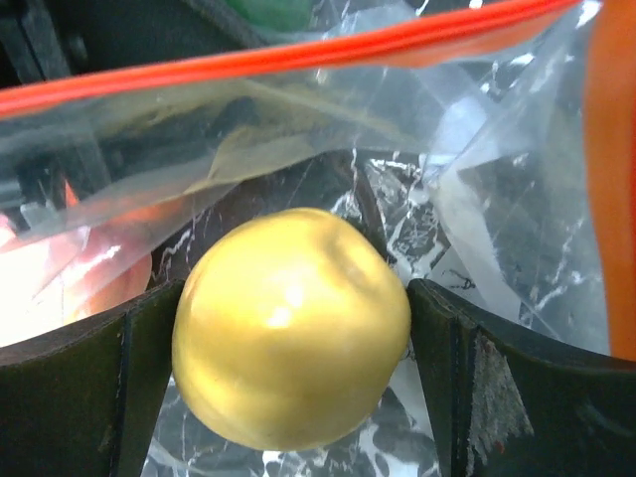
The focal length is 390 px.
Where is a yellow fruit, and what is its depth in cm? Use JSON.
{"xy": [292, 327], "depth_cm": 10.5}
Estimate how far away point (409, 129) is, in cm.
15.5
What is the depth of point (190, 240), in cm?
20.4
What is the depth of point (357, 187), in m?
0.164
